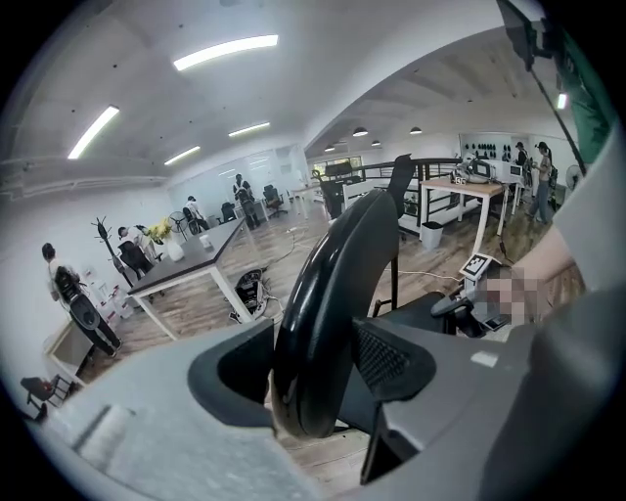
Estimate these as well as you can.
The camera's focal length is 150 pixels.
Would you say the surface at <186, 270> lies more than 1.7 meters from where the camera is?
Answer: No.
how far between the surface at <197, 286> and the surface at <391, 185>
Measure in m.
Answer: Roughly 3.40 meters.
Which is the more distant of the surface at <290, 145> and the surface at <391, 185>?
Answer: Farther: the surface at <290, 145>
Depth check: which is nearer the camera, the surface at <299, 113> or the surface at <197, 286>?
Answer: Going with the surface at <197, 286>.
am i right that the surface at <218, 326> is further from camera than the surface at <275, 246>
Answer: No.
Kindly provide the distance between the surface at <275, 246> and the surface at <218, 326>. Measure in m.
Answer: Just about 1.71 meters.
